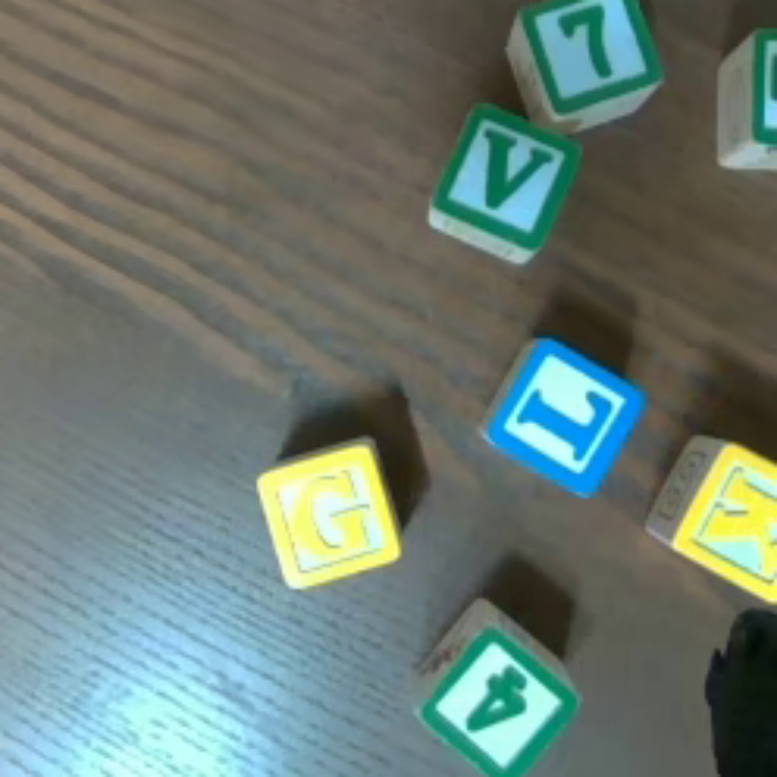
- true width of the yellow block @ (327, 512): 3 cm
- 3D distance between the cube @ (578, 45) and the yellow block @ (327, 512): 13 cm
